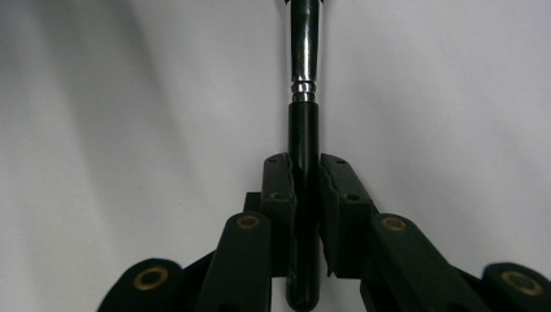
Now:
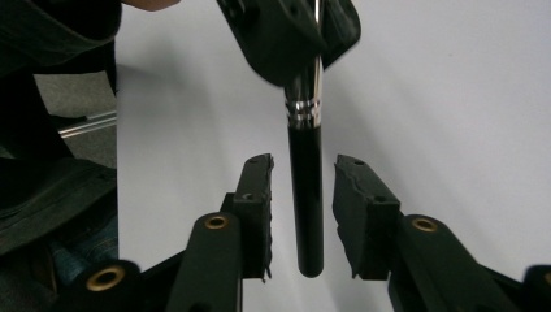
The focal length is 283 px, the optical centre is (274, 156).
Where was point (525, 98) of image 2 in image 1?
out of view
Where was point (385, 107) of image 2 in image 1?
[458, 216]
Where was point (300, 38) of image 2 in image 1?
moved
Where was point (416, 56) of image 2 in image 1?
[521, 66]
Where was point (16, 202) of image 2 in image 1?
out of view
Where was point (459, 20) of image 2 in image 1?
out of view
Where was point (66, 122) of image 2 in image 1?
out of view
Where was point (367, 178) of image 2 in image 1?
on the gripper
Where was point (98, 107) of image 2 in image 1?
out of view
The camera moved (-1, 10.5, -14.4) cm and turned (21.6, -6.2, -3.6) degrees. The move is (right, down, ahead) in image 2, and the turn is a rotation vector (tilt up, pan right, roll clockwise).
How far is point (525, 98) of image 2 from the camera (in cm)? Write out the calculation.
In image 1: out of view, so can't triangulate
Depth ≈ 21.8 cm
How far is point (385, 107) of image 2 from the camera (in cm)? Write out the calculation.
In image 1: (458, 216)
Lens distortion: small
Corrected for the turn = (458, 216) rotated by (-21.6, 6.2, 3.6) degrees = (539, 374)
Disparity in y = 374 - 107 = 267 px
Pixels from centre = 374 - 156 = 218 px
Depth = (focal length × move down - pixels from centre × move ahead) / disparity = (283 × 10.5 - 218 × (-14.4)) / 267 = (2971.5 - (-3139.2)) / 267 = 6110.7 / 267 = 22.9 cm
